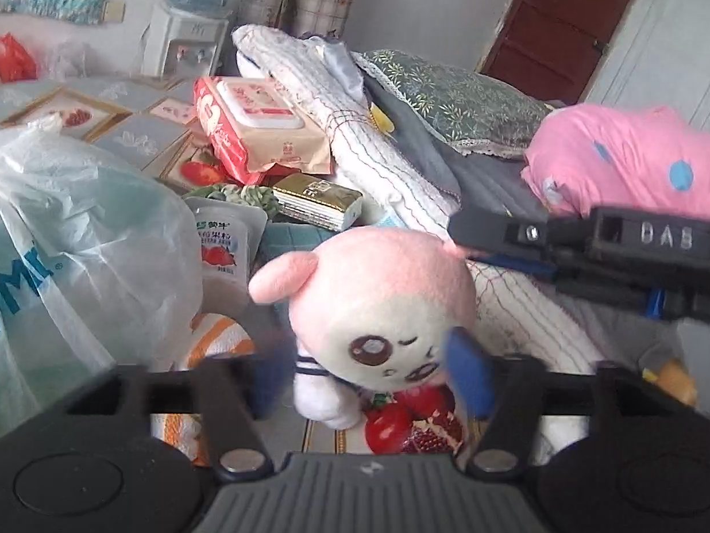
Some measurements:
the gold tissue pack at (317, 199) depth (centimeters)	34.4
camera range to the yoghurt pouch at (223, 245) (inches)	9.5
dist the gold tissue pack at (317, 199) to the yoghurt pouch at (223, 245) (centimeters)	11.8
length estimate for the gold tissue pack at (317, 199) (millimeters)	75
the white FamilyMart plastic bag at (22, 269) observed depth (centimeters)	12.8
